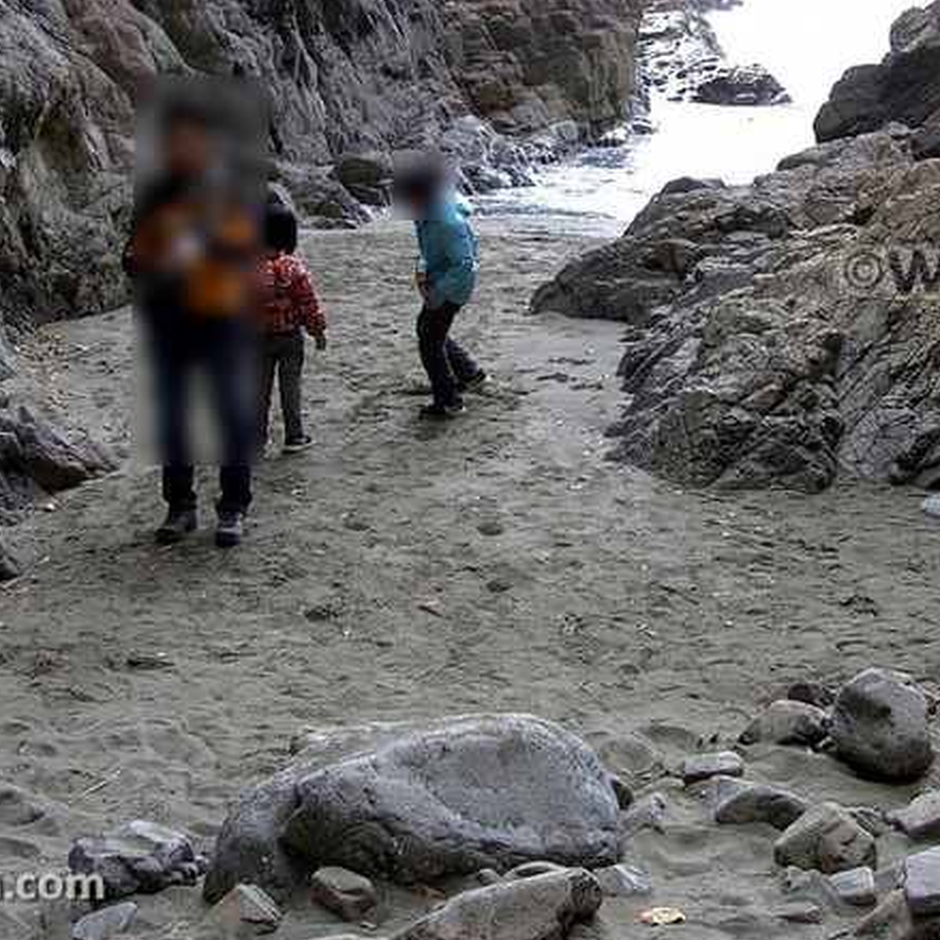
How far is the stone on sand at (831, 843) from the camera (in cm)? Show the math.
Edges: (774, 846), (876, 846)
Actual span ≈ 25.8 cm
Apparent span = 876 - 774 = 102 px
Focal length ≈ 1520 px
Distance = focal length · actual span / apparent span = 1520 · 25.8 / 102 = 384.5 cm
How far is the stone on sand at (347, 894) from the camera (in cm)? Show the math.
Edges: (309, 876), (373, 908)
Actual span ≈ 16.5 cm
Apparent span = √((373 - 309)² + (908 - 876)²) = 72 px
Distance = focal length · actual span / apparent span = 1520 · 16.5 / 72 = 348.3 cm
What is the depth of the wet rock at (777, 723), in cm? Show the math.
Edges: (744, 730), (827, 734)
Actual span ≈ 26.2 cm
Apparent span = √((827 - 744)² + (734 - 730)²) = 83 px
Distance = focal length · actual span / apparent span = 1520 · 26.2 / 83 = 479.8 cm
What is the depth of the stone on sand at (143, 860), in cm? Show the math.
Edges: (71, 871), (194, 842)
Actual span ≈ 31.1 cm
Apparent span = √((194 - 71)² + (871 - 842)²) = 126 px
Distance = focal length · actual span / apparent span = 1520 · 31.1 / 126 = 375.2 cm
